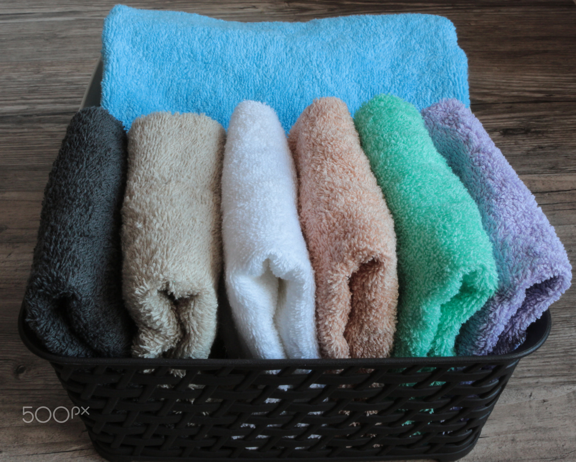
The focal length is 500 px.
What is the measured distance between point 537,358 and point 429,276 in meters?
0.29

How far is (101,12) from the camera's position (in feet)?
3.55

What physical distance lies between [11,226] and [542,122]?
841 millimetres

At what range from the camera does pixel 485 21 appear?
1.05 metres

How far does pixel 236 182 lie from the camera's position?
41 centimetres

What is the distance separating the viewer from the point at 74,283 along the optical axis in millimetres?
341

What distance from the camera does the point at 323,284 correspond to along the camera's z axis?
369mm

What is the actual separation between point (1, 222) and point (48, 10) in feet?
2.04

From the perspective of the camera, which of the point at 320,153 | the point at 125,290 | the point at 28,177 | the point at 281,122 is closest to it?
the point at 125,290

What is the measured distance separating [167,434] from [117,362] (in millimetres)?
97

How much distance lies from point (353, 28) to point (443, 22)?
12cm

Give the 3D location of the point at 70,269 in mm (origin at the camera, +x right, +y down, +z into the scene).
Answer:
(-149, 26, 343)

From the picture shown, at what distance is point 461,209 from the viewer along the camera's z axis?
0.37 meters

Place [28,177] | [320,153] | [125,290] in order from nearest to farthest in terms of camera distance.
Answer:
[125,290]
[320,153]
[28,177]

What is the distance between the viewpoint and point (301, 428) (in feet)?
1.33

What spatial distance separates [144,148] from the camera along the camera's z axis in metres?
0.43

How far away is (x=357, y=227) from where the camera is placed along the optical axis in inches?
14.2

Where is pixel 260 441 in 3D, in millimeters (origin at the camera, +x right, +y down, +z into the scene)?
(-23, 174, 416)

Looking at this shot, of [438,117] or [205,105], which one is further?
[205,105]

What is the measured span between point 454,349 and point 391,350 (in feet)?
0.18

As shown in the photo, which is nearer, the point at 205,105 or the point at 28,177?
the point at 205,105

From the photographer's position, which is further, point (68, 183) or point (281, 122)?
point (281, 122)

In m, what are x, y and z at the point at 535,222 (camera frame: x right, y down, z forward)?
(0.19, -0.01, 0.38)
